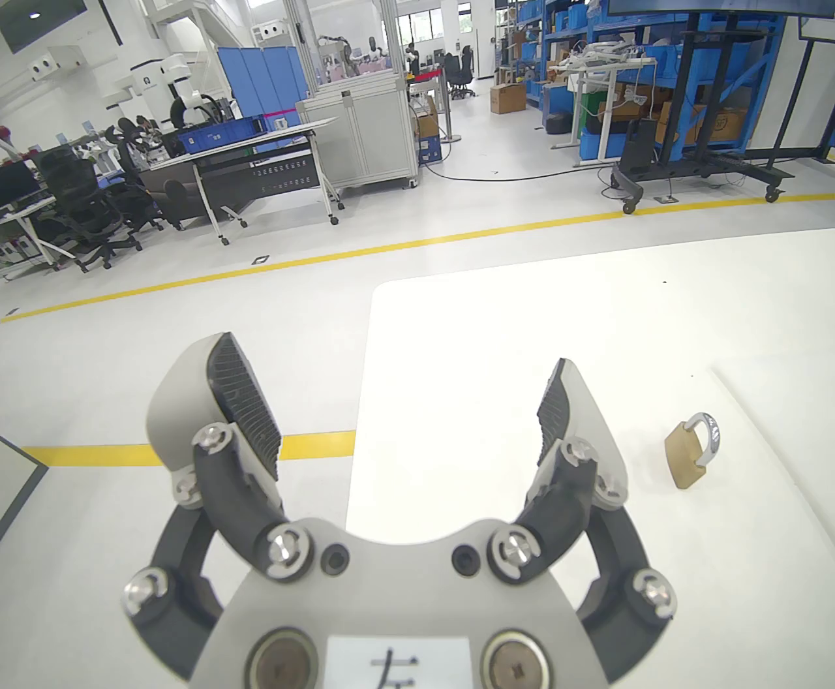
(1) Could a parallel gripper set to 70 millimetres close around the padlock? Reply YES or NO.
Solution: YES
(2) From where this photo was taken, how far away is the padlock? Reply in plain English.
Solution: Measured from the camera, the padlock is 232 millimetres away.
